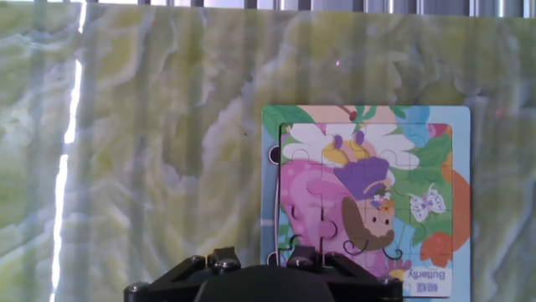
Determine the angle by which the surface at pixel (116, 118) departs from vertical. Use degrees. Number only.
90
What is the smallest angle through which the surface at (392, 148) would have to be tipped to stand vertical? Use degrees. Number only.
89
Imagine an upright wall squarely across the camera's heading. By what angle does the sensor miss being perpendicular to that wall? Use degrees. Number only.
2
